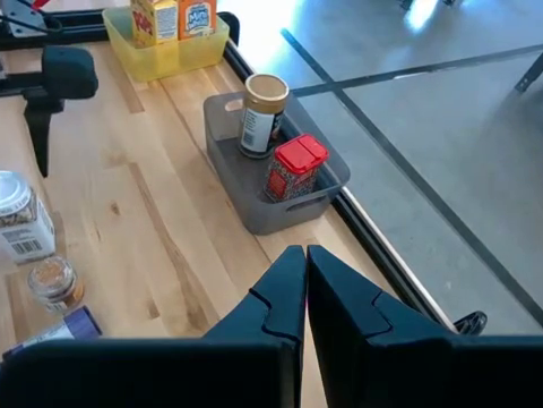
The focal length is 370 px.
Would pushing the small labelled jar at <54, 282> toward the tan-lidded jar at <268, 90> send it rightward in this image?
Yes
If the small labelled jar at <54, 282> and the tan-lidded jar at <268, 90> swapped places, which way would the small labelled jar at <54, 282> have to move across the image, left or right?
Right
